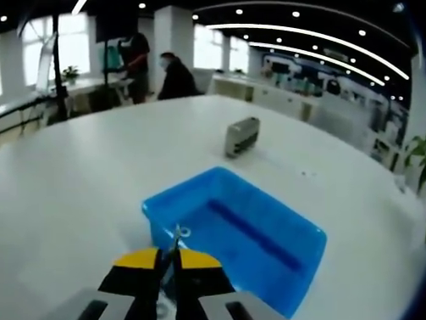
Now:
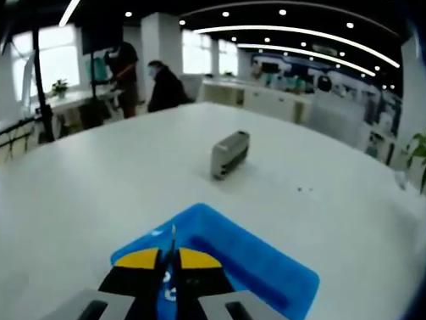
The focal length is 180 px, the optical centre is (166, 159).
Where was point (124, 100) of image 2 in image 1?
[134, 90]
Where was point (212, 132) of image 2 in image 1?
[223, 120]
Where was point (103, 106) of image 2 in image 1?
[114, 94]
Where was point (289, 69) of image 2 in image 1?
[299, 70]
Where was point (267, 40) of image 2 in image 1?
[279, 40]
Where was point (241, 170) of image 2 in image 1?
[252, 152]
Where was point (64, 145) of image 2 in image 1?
[78, 124]
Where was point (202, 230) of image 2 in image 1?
[219, 193]
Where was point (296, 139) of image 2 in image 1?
[302, 133]
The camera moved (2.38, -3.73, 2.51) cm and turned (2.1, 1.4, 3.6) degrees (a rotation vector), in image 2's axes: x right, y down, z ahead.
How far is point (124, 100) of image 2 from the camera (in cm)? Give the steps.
In image 1: (134, 90)
Lens distortion: too large to triangulate
Estimated depth ≈ 234.5 cm
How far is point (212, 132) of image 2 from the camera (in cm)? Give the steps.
In image 1: (223, 120)
Lens distortion: small
With the camera's turn undone = (223, 120) rotated by (-2.1, -1.4, -3.6) degrees = (215, 124)
Disparity in y = 124 − 132 = -8 px, too small to triangulate
Estimated depth ≈ 56.5 cm
